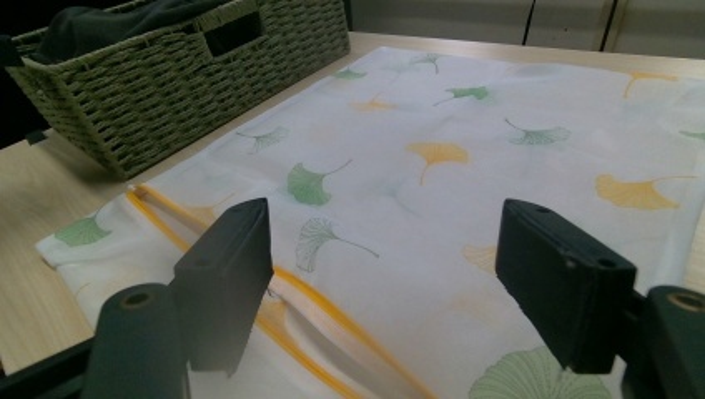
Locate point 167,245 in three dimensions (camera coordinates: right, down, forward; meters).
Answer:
(-0.144, 0.035, 0.282)

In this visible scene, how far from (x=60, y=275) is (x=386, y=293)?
25.0 centimetres

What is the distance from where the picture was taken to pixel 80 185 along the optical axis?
1.237 ft

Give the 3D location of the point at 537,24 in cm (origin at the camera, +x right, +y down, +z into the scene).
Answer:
(68.3, -64.5, 131.0)

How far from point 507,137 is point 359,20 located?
1588 millimetres

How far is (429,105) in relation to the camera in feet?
1.30

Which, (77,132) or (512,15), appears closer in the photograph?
(77,132)

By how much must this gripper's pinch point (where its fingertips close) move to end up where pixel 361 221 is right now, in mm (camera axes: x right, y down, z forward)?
(-1, 8, 159)

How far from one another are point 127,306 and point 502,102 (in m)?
0.39

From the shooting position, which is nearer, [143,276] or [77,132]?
[143,276]

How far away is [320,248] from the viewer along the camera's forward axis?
0.842 ft

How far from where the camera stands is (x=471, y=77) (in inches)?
17.09

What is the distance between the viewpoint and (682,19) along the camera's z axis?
1074 millimetres

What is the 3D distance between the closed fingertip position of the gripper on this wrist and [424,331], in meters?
0.11

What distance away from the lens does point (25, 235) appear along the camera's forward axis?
32.3 centimetres

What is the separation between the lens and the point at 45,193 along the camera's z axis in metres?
0.38

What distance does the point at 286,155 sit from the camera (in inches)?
14.13

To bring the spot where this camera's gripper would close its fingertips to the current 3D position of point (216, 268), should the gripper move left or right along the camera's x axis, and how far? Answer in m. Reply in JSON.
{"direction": "left", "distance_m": 0.035}

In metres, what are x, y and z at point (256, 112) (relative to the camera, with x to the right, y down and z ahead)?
(-0.117, -0.110, 0.450)

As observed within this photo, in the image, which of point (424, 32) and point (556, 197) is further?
point (424, 32)

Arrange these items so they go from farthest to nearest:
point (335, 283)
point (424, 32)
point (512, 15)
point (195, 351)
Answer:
point (424, 32), point (512, 15), point (335, 283), point (195, 351)

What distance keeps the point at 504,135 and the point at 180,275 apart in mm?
324

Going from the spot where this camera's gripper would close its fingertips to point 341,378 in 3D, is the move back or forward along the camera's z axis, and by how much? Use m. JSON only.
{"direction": "forward", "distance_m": 0.073}

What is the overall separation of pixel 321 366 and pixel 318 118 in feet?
0.93

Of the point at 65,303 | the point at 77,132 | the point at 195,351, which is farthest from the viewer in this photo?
the point at 77,132

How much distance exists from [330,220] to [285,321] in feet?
0.29

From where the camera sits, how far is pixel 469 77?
0.43 metres
